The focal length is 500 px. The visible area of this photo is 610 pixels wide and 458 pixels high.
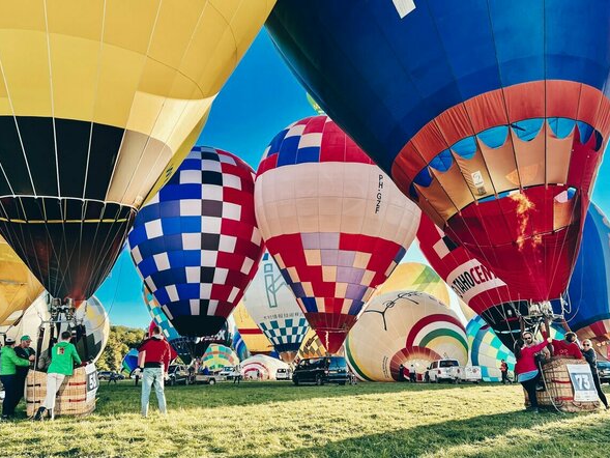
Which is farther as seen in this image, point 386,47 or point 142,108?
point 386,47

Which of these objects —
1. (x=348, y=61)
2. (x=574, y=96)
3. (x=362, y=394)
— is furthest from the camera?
(x=362, y=394)

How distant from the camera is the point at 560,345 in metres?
6.06

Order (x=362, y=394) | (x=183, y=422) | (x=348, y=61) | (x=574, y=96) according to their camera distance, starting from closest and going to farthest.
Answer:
(x=183, y=422), (x=574, y=96), (x=348, y=61), (x=362, y=394)

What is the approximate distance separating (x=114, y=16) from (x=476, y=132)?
421 cm

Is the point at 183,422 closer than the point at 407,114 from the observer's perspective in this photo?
Yes

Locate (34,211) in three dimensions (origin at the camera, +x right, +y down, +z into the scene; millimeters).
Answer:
(-2876, -181, 5210)

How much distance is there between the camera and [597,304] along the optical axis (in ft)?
49.1

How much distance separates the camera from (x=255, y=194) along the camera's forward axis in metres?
13.5

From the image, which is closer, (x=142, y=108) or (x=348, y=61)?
(x=142, y=108)

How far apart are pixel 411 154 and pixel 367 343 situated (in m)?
9.65

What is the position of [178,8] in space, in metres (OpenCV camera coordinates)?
(-1.34, -2.33, 5.23)

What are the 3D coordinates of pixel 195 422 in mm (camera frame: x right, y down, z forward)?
(-1084, 1907, 4877)

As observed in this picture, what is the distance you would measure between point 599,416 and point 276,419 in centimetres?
339

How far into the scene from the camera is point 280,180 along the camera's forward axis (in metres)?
12.6

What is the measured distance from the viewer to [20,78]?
4.82 m

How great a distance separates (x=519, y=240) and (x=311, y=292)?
6928mm

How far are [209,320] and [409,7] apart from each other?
9.83 meters

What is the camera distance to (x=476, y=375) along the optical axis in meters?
13.7

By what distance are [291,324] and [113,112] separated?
16.6 metres

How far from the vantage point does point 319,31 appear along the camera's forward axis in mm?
7255

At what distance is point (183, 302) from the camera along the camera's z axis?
43.2 feet

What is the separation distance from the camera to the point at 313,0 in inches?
284
